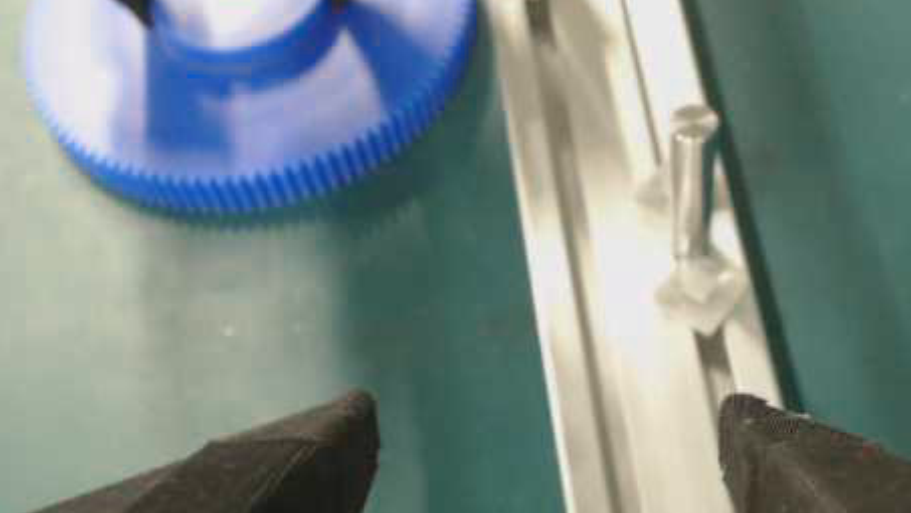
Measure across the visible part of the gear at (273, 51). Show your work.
Actual size ≈ 15.3 cm
Opposite edges: (25, 51), (467, 51)
Apparent size = 467 - 25 = 442 px
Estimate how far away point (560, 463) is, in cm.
35.7
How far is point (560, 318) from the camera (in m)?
0.367
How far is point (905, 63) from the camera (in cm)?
42.1
